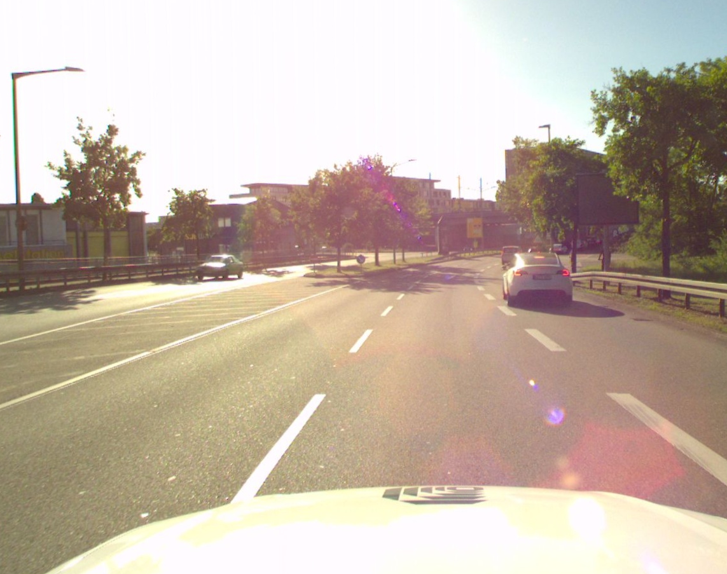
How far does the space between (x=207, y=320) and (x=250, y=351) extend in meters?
5.38

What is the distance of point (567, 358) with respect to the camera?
8990 mm

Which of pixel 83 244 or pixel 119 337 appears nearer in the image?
pixel 119 337

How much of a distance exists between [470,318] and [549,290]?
3.15 meters

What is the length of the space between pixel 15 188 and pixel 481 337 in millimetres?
21414

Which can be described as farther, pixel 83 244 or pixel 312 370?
pixel 83 244

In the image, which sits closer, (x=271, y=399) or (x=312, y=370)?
(x=271, y=399)

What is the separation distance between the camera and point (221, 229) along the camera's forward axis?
245ft

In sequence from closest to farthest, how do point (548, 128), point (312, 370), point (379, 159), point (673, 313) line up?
point (312, 370) → point (673, 313) → point (548, 128) → point (379, 159)

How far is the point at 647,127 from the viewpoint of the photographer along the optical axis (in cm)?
1599

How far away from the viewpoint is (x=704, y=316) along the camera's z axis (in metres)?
12.9

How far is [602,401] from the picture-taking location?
6342 millimetres

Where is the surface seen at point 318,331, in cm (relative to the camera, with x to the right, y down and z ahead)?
(-86, 89, 1298)

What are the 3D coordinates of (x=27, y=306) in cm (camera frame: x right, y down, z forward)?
(-1015, 55, 2009)

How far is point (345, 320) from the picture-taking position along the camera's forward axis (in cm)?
1531

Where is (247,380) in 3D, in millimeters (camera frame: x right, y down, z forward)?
(-1409, 1138, 7981)

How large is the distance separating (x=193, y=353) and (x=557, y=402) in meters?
6.04

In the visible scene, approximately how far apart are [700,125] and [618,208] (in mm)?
10621

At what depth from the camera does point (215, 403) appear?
6.82m

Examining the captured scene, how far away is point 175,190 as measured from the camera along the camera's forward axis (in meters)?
44.1

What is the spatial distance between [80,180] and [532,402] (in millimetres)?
29763

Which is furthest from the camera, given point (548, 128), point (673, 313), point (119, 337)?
point (548, 128)

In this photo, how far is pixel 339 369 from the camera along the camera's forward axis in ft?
28.2
